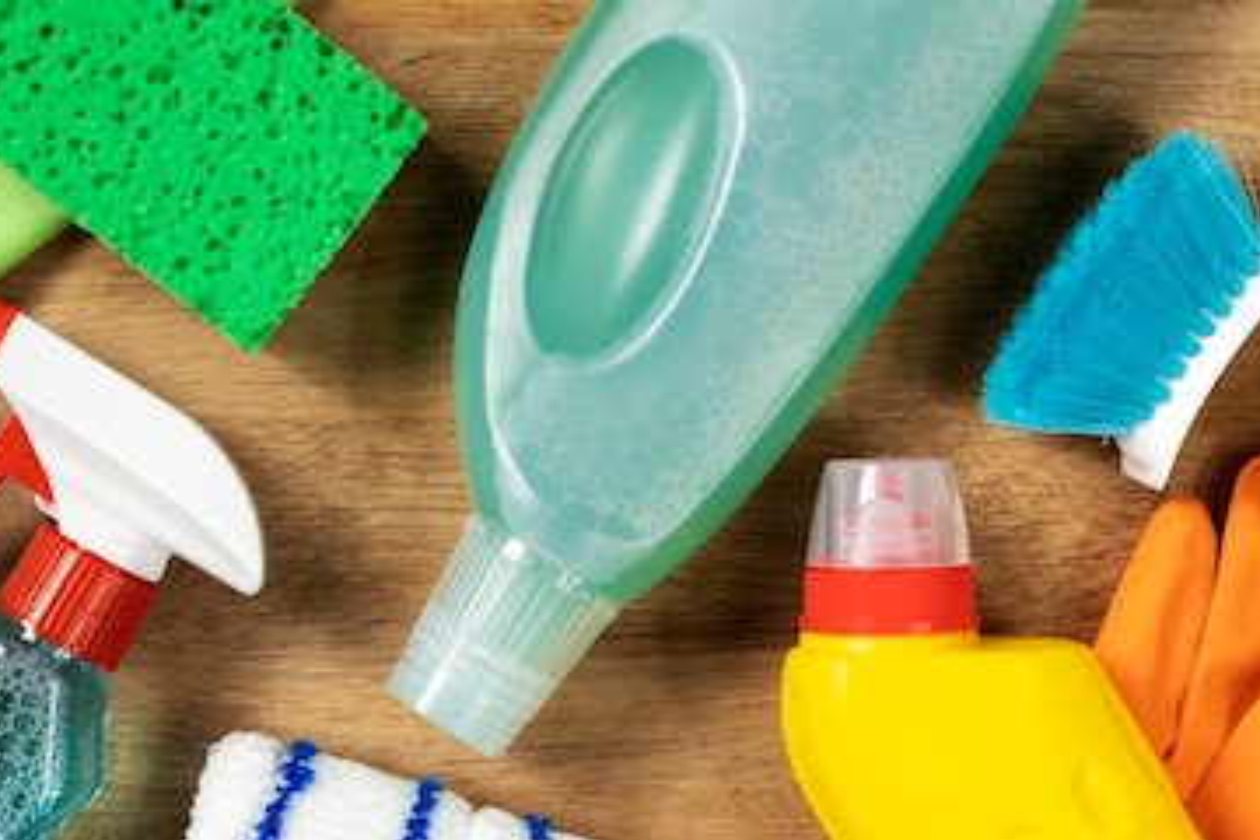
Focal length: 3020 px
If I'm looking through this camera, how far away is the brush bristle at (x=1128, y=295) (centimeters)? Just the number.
77.0
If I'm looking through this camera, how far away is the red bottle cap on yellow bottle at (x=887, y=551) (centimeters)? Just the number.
76.2
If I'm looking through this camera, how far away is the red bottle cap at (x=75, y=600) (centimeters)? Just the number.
76.1
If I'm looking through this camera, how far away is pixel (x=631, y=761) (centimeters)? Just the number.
82.9
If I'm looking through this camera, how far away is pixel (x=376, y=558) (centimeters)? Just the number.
82.2
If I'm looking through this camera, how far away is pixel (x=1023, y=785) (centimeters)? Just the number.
76.1
